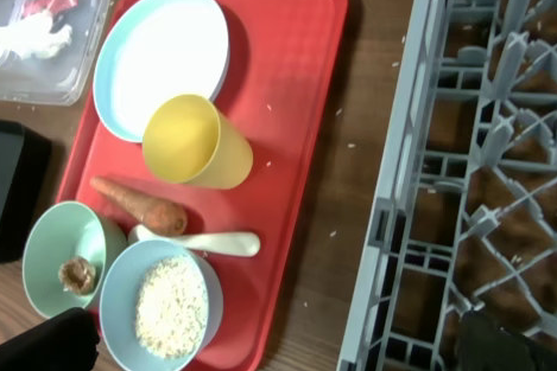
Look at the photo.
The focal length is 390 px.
(1) How far should the end effector advance along its axis to be level with the green bowl @ (70, 234)?
Solution: Around 30.1 cm
(2) How far should the end effector advance along its axis to be level with the white spoon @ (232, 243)?
Solution: Around 23.2 cm
(3) How far should the end effector advance along its axis to be level with the red tray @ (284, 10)?
Solution: Around 36.3 cm
(4) Work out how much the end effector should move sideways and vertically to point at the red tray.
Solution: Right by 0.8 cm; up by 7.4 cm
(5) Give the horizontal offset in the image from the fingertips to the white spoon.
Solution: Left by 4.0 cm
(6) Operator check: the green bowl @ (70, 234) left or right of TCP?
Solution: Left
